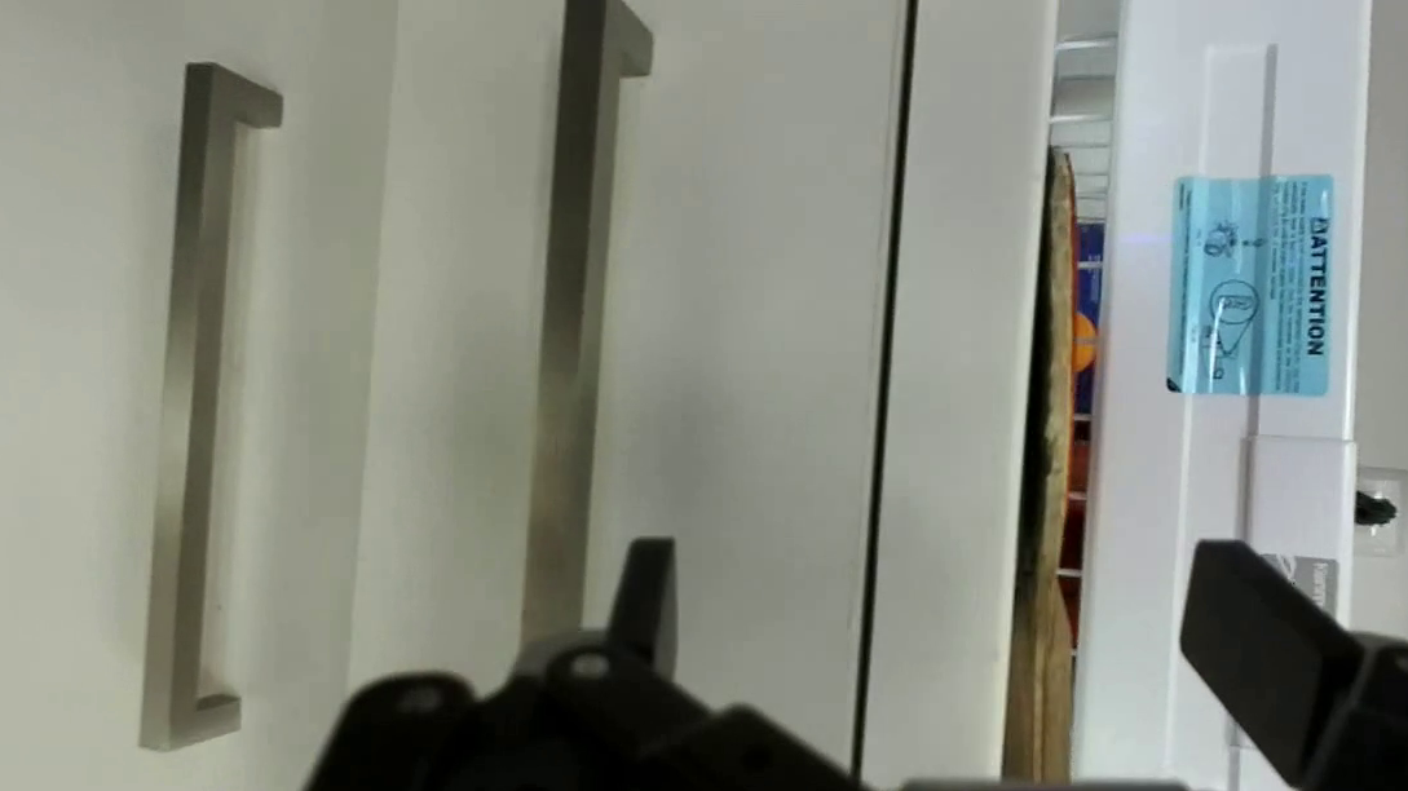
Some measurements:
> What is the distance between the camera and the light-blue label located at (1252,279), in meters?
~0.407 m
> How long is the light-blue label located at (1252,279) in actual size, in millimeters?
~94 mm
